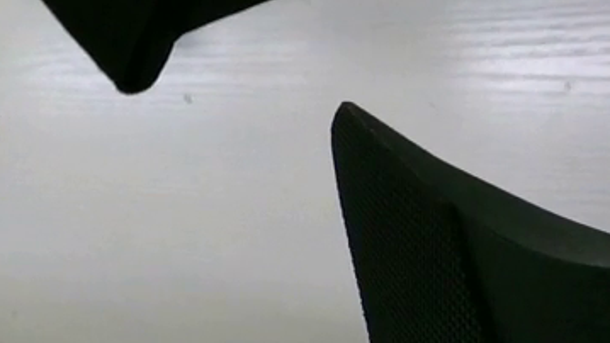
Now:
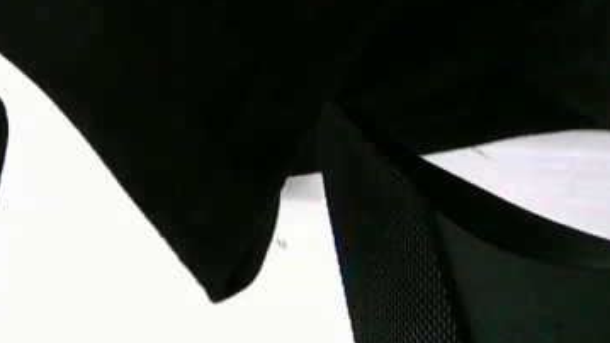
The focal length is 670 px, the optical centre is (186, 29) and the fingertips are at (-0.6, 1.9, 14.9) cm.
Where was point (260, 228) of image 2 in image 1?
[154, 49]
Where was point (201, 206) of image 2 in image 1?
[109, 22]
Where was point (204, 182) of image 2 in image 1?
[115, 11]
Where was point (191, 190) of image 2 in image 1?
[107, 17]
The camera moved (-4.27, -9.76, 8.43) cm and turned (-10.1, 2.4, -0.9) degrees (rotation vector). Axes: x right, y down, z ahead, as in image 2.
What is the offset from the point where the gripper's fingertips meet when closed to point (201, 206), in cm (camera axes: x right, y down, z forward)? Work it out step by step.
In image 1: (109, 22)
Lens distortion: small
Without the rotation = (109, 22) rotated by (10.1, -2.4, 0.9) degrees = (80, -99)
Disparity in y = -99 − 206 = -305 px
Pixels from centre = -99 − 29 = -128 px
Depth = (focal length × move down − pixels from centre × move ahead) / disparity = (670 × (-9.76) − (-128) × 8.43) / (-305) = (-6539.2 − (-1079.04)) / (-305) = -5460.16 / (-305) = 17.9 cm
Right of the camera = (x − centre x) × depth / focal length = (201 − 186) × 17.9 / 670 = 0.4 cm
Down from the camera = (y − centre y) × depth / focal length = (206 − 29) × 17.9 / 670 = 4.7 cm
Offset = (right, down, depth) − fingertips = (0.4, 4.7, 17.9) − (-0.6, 1.9, 14.9) = (1.0, 2.8, 3.0) cm
Between the fingers? no
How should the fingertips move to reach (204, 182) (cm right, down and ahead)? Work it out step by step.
In image 1: (115, 11)
Lens distortion: small
Without the rotation = (115, 11) rotated by (10.1, -2.4, 0.9) degrees = (86, -111)
Disparity in y = -111 − 182 = -293 px
Pixels from centre = -111 − 29 = -140 px
Depth = (focal length × move down − pixels from centre × move ahead) / disparity = (670 × (-9.76) − (-140) × 8.43) / (-293) = (-6539.2 − (-1180.2)) / (-293) = -5359 / (-293) = 18.3 cm
Right of the camera = (x − centre x) × depth / focal length = (204 − 186) × 18.3 / 670 = 0.5 cm
Down from the camera = (y − centre y) × depth / focal length = (182 − 29) × 18.3 / 670 = 4.2 cm
Offset = (right, down, depth) − fingertips = (0.5, 4.2, 18.3) − (-0.6, 1.9, 14.9) = (1.1, 2.3, 3.4) cm
Between the fingers? no
